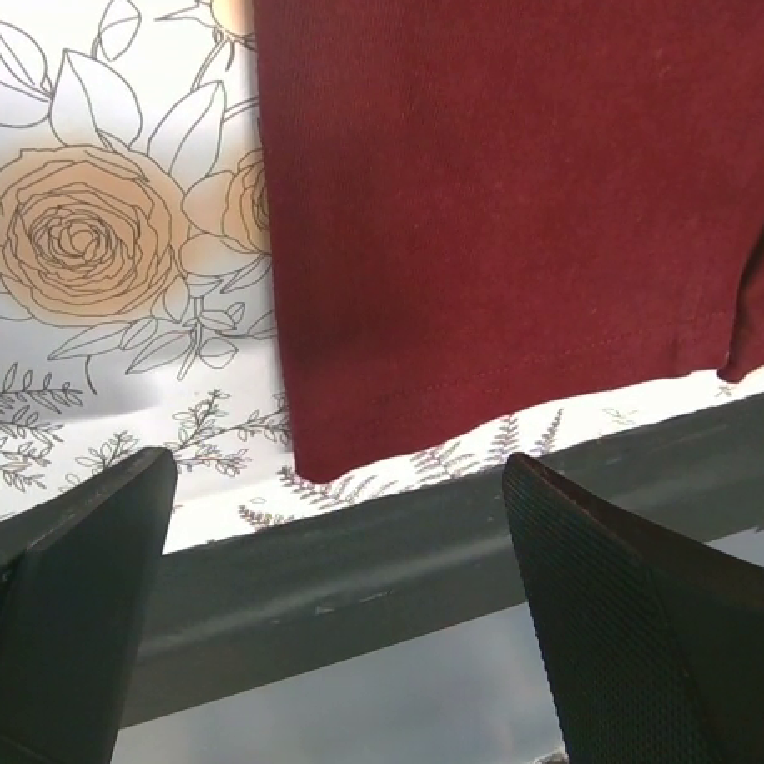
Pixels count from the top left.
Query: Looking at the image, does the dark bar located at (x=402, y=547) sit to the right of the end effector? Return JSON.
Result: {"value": true}
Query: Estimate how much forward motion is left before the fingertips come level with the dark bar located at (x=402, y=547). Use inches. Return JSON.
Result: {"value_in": 1.2}
